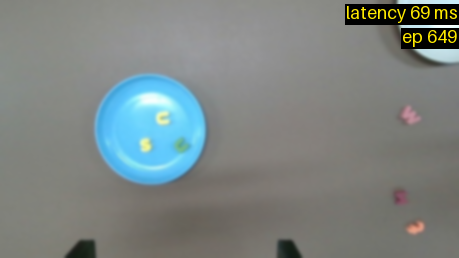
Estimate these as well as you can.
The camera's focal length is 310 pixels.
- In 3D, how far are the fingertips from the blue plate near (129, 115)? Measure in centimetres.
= 43.3
